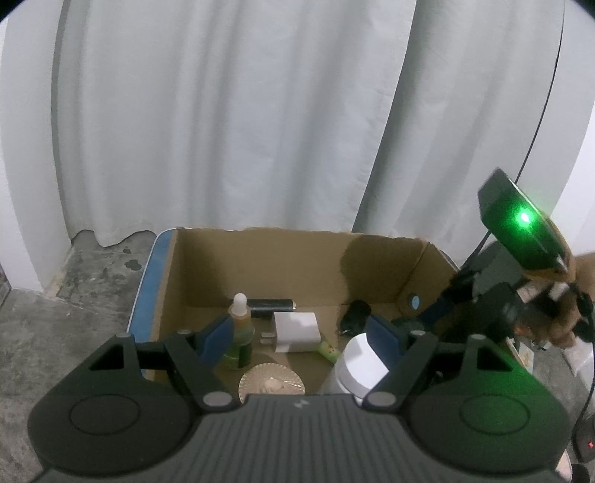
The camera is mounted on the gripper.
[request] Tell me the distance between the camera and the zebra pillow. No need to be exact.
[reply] There isn't a zebra pillow in this view.
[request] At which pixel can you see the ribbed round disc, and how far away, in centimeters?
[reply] (271, 383), 21 cm
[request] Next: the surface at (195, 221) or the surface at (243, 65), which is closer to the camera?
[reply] The surface at (243, 65)
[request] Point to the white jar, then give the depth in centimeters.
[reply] (363, 366), 18 cm
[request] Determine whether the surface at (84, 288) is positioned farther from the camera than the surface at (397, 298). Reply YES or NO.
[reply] YES
